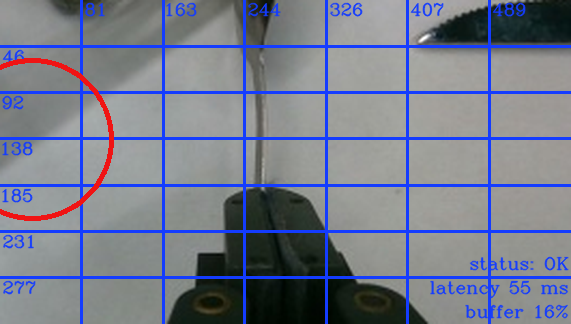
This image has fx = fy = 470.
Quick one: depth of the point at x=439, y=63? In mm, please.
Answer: 145 millimetres.
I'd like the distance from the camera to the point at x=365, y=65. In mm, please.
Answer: Maybe 142 millimetres.
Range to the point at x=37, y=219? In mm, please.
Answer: 117 millimetres from the camera.
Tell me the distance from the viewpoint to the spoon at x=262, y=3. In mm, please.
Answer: I'd estimate 119 millimetres.
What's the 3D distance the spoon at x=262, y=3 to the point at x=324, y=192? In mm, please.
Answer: About 52 millimetres.
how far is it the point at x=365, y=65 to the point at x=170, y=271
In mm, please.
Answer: It comes to 81 millimetres.
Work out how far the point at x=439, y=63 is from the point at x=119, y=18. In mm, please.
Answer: Looks like 95 millimetres.
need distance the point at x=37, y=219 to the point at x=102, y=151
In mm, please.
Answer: My estimate is 25 millimetres.
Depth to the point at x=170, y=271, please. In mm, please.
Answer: Roughly 118 millimetres.
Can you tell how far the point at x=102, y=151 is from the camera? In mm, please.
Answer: Close to 125 millimetres.
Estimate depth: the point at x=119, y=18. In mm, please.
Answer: That's 136 millimetres.
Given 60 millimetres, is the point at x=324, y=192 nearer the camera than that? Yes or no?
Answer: no
